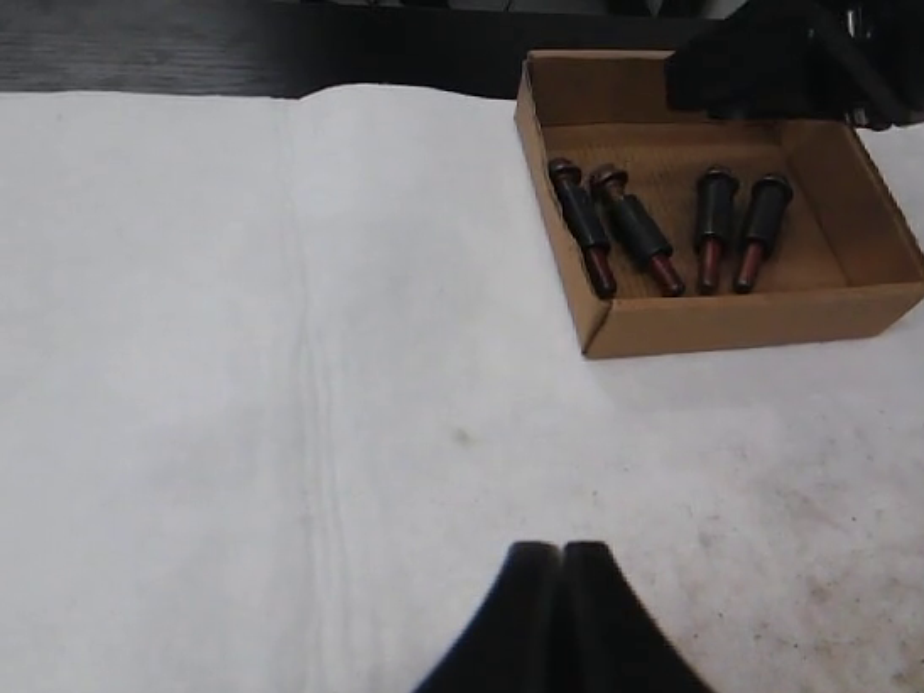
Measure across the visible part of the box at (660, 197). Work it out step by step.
Real size ≈ 16.6 cm
Edges: (539, 206), (883, 181)
Apparent size = √((883 - 539)² + (206 - 181)²) = 345 px
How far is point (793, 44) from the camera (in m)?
0.297
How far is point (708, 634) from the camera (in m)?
0.302
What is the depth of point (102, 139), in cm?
36.7
